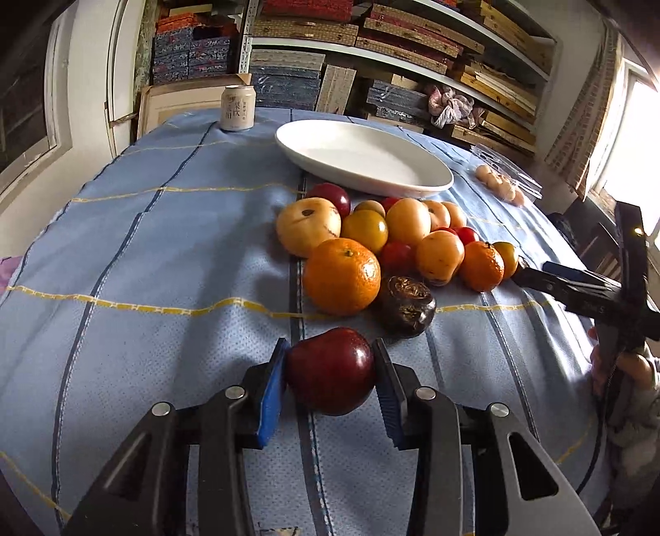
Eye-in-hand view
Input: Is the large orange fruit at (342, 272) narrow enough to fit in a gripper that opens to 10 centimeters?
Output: Yes
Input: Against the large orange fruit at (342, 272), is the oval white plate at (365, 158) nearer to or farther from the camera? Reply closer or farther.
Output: Farther
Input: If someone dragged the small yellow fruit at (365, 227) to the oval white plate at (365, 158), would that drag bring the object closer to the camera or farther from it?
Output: Farther
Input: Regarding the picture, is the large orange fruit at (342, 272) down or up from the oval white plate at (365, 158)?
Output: Down
